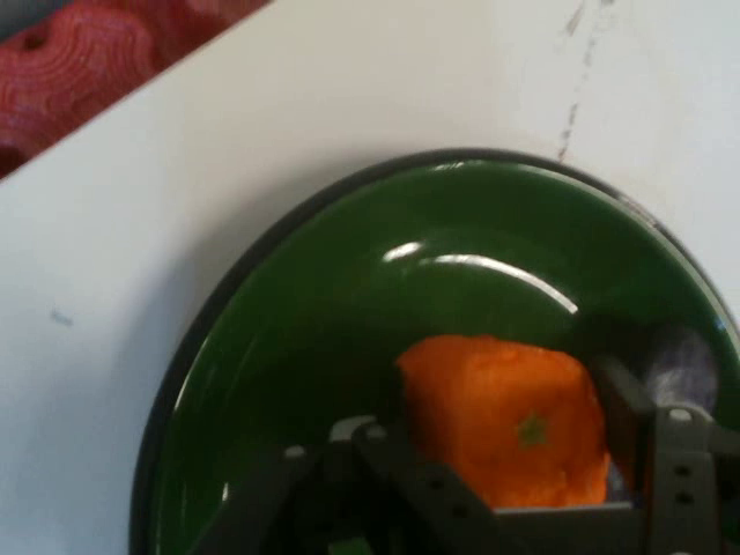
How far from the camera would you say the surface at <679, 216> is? Approximately 301 mm
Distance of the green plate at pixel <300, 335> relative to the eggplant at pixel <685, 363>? Approximately 129 mm
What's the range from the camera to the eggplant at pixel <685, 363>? Approximately 236 mm
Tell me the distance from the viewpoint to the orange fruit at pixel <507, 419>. Approximately 159 mm
